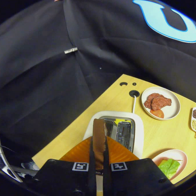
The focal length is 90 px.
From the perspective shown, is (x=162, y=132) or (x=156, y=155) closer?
(x=156, y=155)

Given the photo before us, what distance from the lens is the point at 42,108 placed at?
66.7 centimetres

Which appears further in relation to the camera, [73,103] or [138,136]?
[73,103]

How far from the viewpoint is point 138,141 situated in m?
0.16

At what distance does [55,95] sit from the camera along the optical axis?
0.71 metres

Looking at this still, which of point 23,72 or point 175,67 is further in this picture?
point 23,72

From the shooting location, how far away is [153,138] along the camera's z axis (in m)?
0.28

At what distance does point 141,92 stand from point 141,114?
0.16 metres

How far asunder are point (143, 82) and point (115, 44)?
1.082 ft

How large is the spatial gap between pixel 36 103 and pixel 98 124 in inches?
26.29

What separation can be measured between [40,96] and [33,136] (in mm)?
421

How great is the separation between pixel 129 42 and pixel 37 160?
0.86 meters

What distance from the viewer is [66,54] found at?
2.050 feet

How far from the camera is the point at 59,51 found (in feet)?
1.90

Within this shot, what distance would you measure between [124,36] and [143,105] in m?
0.45

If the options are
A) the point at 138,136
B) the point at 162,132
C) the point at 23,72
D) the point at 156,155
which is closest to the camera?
the point at 138,136

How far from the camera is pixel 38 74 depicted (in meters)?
0.55

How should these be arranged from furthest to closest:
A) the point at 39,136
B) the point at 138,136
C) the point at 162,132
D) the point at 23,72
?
the point at 39,136 → the point at 23,72 → the point at 162,132 → the point at 138,136

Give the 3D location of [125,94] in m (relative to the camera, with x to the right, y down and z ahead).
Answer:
(0.145, -0.022, 0.487)

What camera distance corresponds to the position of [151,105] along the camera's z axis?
375 millimetres

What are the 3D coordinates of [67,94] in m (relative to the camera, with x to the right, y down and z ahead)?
(-0.264, -0.033, 0.780)

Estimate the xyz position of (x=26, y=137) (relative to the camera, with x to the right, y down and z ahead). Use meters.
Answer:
(-0.637, 0.388, 0.581)

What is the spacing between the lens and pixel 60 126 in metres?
0.82
